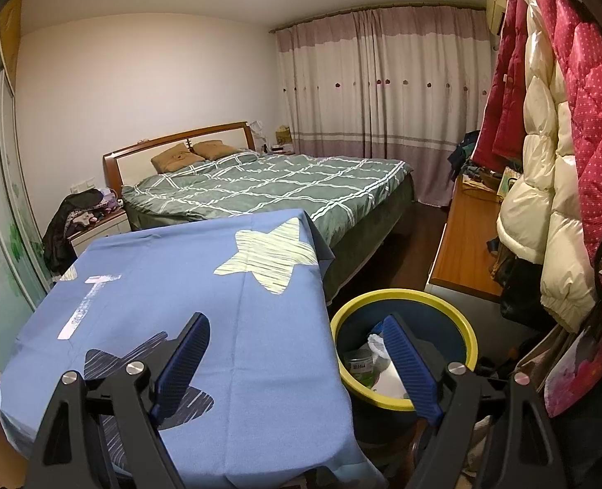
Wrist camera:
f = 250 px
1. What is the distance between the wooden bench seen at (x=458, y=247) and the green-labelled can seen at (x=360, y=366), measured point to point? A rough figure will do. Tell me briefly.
Somewhere around 63 centimeters.
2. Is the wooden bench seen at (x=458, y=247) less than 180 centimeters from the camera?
yep
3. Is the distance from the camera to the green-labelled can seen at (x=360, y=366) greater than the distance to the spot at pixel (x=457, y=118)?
nope
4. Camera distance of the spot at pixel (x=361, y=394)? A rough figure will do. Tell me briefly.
Estimated at 26 centimeters.
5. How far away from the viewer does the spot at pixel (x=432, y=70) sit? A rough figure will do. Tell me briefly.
The camera is 203 centimeters from the spot at pixel (x=432, y=70).
